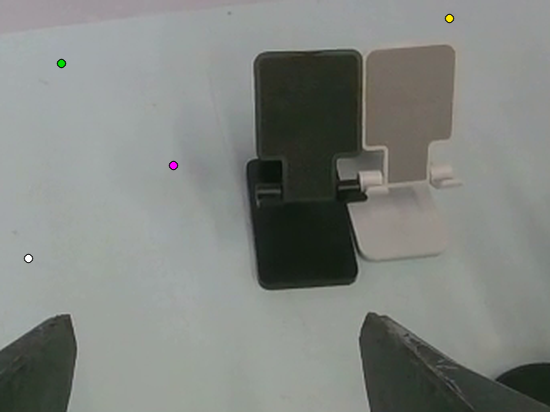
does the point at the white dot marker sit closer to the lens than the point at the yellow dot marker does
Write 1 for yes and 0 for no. 1
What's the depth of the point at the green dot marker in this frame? 56.2cm
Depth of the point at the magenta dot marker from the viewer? 49.6cm
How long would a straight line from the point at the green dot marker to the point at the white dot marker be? 21.1cm
